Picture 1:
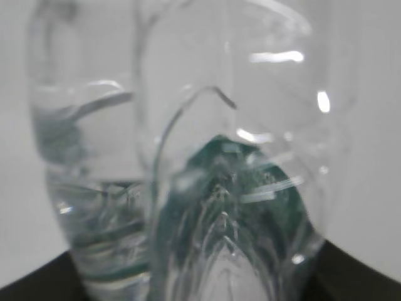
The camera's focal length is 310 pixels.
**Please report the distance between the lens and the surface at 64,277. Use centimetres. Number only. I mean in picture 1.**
6.6

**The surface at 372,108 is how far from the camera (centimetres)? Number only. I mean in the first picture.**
31.7

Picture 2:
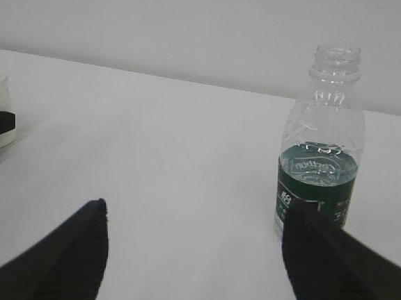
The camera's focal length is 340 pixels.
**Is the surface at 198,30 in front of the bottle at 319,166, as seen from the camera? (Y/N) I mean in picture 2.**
N

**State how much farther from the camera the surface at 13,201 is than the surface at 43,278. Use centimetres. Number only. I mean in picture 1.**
18.6

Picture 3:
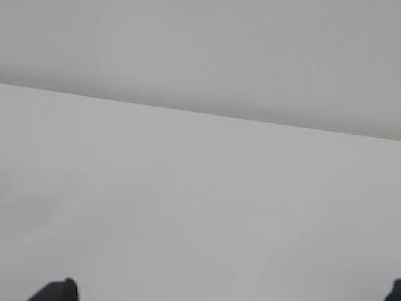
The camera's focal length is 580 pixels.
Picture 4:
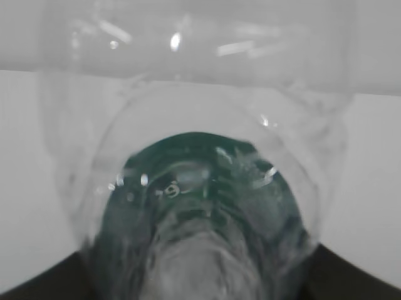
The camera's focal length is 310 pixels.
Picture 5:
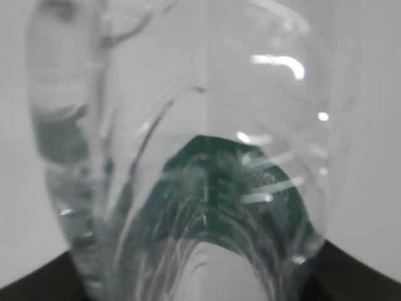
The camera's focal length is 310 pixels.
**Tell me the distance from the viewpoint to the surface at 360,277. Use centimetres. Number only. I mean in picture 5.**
6.6

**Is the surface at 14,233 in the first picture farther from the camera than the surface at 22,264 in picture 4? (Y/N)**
Y

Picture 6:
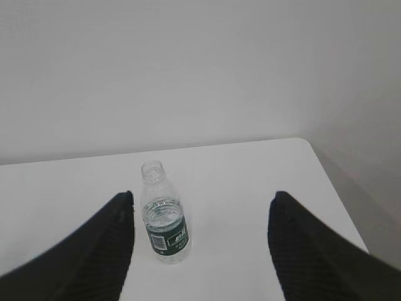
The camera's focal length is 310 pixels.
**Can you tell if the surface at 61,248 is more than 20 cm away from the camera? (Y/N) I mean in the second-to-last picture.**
Y

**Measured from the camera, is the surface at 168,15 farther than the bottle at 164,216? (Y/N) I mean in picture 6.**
Y

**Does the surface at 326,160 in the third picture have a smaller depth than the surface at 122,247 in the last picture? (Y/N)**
N

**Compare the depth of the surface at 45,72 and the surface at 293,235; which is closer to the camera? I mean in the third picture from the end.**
surface at 293,235

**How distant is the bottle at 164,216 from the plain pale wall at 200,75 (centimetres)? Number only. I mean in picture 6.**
32.1

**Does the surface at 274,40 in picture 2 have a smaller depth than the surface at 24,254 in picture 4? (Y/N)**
N

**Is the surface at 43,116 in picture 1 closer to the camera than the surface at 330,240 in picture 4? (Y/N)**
N

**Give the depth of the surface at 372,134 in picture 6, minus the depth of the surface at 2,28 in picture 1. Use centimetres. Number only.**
48.3

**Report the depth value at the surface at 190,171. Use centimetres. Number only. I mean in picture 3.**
52.2

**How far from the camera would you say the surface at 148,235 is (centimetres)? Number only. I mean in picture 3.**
43.7

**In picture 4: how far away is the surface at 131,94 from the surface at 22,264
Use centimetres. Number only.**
19.4

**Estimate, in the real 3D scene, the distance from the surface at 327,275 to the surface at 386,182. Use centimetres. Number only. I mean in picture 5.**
27.1

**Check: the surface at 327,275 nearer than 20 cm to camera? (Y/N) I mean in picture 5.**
Y

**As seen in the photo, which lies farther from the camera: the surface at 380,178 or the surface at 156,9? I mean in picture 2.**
surface at 156,9

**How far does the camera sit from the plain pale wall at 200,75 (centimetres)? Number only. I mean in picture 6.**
63.7

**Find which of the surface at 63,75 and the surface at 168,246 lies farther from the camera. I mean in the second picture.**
surface at 63,75

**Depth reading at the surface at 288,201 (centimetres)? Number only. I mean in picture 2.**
27.2

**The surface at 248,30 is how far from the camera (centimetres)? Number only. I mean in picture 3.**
57.9

